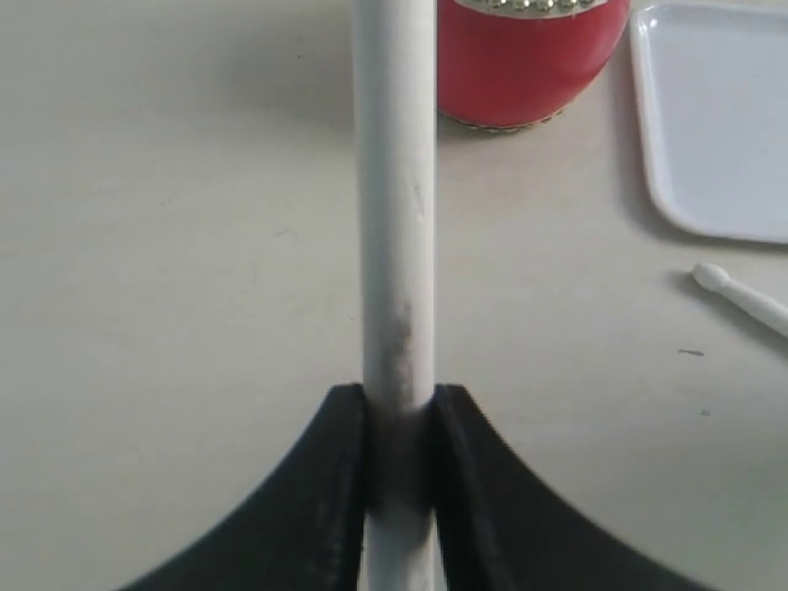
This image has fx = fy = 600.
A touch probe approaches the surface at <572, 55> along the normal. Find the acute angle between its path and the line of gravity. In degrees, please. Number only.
85

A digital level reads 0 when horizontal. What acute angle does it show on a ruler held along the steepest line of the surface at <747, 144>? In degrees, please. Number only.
0

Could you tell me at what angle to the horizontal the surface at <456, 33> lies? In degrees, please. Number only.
80

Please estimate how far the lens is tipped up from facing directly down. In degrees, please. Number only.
25

